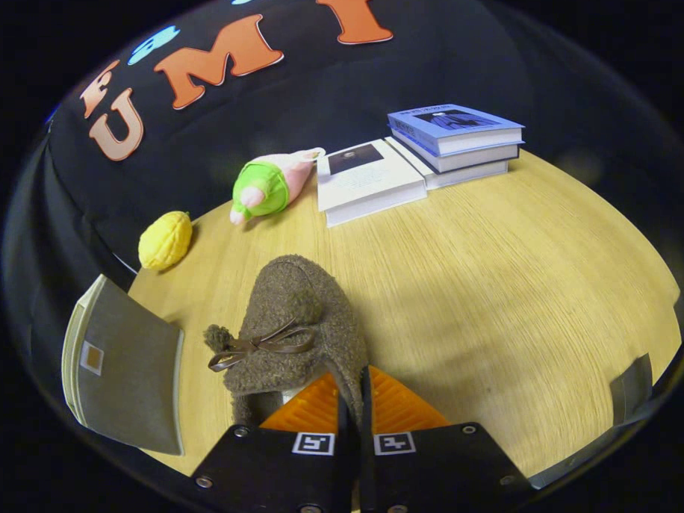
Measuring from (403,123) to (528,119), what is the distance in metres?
0.589

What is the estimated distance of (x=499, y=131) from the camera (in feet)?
0.833

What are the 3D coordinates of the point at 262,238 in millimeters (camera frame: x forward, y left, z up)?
(426, 144, 38)

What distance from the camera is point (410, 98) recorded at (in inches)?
21.58

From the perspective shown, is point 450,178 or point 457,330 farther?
point 450,178

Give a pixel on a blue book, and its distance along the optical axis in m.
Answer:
(454,132), 0.272 m

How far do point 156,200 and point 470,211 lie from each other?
97.3 centimetres

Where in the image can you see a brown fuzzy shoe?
(301,318)

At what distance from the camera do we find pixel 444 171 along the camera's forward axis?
31.9 cm

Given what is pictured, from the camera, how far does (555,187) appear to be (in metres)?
0.259

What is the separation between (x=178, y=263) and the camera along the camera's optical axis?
0.515 m

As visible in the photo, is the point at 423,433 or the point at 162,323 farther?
the point at 162,323

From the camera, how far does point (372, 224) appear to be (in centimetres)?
34.2

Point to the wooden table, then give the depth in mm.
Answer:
[506,288], 194 mm

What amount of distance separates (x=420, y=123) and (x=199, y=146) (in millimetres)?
639

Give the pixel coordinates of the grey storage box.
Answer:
(125,363)

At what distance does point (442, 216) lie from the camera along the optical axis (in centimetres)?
30.2

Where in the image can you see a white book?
[368, 180]

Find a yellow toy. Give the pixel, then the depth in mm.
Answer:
(165,240), 468 mm

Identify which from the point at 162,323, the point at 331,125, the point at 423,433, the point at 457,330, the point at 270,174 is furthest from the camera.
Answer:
the point at 331,125

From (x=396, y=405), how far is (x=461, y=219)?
269mm

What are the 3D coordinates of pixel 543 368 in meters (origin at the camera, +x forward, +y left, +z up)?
(0.124, -0.159, -0.100)

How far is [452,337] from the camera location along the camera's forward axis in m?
0.183
